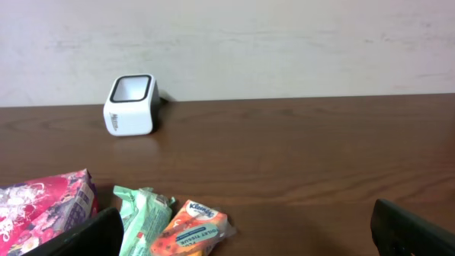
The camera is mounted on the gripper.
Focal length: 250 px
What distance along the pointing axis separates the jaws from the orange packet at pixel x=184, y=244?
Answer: Around 0.097 m
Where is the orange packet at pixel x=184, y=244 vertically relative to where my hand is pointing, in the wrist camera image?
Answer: 0.119 m down
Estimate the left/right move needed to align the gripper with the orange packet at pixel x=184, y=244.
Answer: 0.055 m left
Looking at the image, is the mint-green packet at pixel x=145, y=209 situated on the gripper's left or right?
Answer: Left
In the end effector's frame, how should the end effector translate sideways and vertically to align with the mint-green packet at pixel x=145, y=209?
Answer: 0.106 m left, 0.112 m down
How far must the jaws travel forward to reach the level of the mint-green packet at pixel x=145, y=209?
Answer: Around 0.138 m
